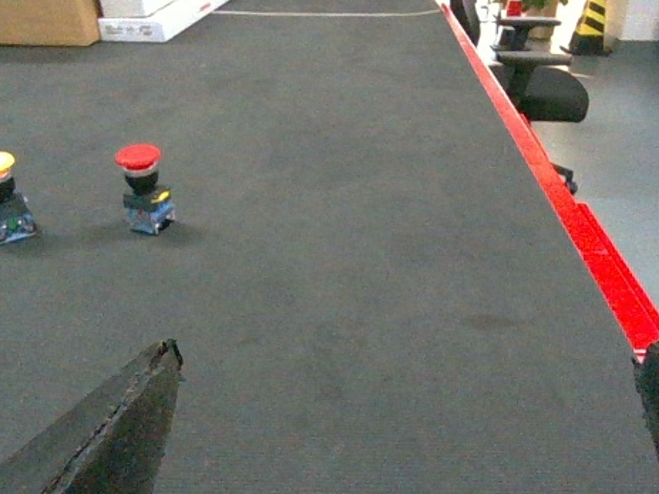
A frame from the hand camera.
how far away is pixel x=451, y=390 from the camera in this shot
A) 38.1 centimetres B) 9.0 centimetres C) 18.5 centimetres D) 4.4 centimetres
A)
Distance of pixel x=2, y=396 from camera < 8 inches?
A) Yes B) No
B)
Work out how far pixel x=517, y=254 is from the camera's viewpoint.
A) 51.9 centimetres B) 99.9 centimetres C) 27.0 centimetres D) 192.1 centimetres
A)
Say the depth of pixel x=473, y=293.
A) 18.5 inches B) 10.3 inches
A)
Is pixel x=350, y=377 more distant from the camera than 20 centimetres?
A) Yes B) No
A)
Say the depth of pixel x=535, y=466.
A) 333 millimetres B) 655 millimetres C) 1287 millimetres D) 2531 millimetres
A)
